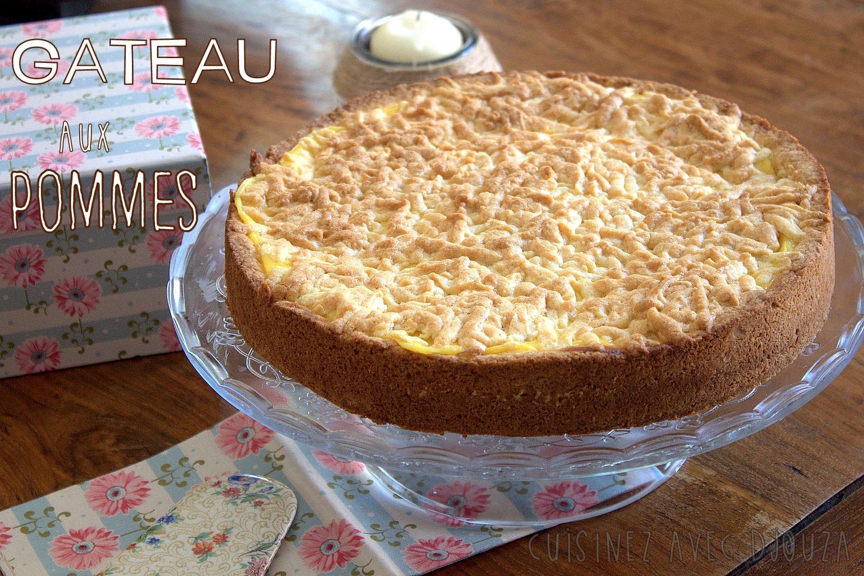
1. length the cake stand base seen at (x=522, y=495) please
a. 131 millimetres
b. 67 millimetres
a
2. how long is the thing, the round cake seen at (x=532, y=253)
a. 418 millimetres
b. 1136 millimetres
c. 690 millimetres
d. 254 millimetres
d
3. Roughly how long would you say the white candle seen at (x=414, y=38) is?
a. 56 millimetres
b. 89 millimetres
a
